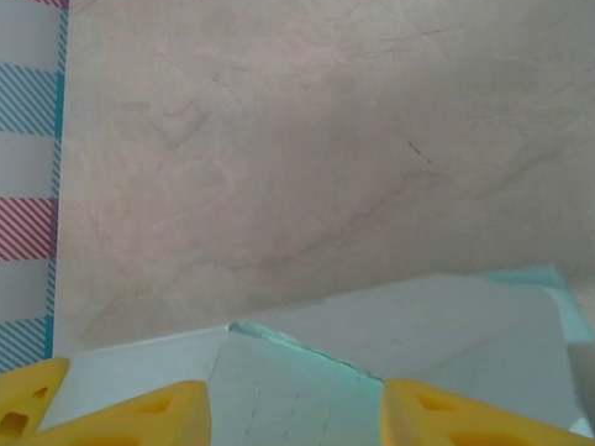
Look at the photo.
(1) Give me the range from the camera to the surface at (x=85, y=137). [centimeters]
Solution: 55.4cm
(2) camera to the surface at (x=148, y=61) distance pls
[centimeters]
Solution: 44.9cm
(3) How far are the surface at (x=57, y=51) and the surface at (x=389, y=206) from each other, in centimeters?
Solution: 59.1cm
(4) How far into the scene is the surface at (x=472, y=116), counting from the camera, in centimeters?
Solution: 23.1cm
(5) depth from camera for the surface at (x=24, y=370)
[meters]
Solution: 0.215m
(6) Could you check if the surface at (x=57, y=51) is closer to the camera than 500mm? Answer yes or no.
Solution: no
